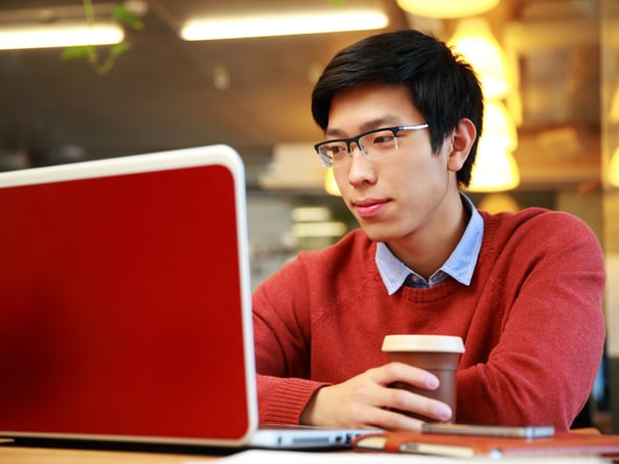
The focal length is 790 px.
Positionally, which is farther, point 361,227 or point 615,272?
point 615,272

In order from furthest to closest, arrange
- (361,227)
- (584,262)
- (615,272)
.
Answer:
(615,272), (361,227), (584,262)

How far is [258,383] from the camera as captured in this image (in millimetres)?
1145

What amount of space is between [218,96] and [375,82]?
516cm

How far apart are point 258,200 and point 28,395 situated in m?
8.77

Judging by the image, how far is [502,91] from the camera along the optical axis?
3231 mm

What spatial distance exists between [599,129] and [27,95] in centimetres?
531

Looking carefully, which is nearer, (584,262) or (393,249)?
(584,262)

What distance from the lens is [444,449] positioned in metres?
0.73

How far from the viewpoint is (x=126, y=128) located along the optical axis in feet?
24.4

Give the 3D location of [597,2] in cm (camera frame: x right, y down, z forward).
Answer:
(152, -121, 420)

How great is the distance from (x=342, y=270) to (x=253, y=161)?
23.4ft

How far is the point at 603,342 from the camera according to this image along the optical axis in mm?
1178

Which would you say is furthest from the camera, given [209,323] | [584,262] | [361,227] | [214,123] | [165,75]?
[214,123]

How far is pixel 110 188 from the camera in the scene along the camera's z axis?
84 centimetres

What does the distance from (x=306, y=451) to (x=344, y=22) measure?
3904 mm

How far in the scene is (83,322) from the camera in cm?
86

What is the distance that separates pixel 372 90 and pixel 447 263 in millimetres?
324

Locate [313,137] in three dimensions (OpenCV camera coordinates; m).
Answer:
(0.04, -0.96, 8.09)

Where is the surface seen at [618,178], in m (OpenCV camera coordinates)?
(0.98, -0.17, 2.52)

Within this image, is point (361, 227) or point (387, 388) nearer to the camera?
point (387, 388)

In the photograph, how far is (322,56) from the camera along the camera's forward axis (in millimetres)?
5321

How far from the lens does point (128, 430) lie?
84cm
